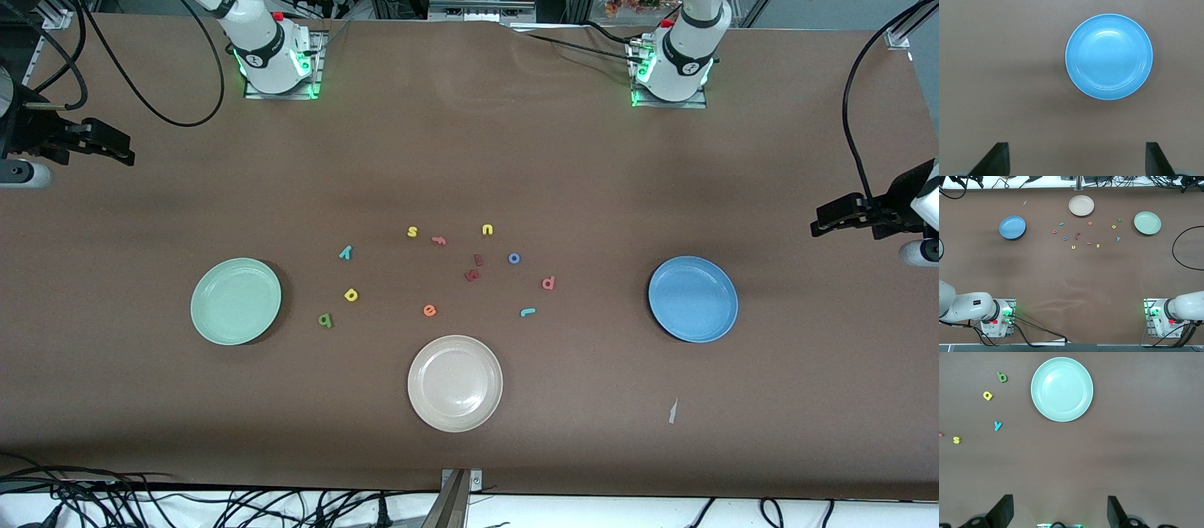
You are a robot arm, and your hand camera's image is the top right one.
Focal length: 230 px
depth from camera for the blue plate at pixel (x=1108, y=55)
53.8 centimetres.

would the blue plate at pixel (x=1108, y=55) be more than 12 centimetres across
Yes.

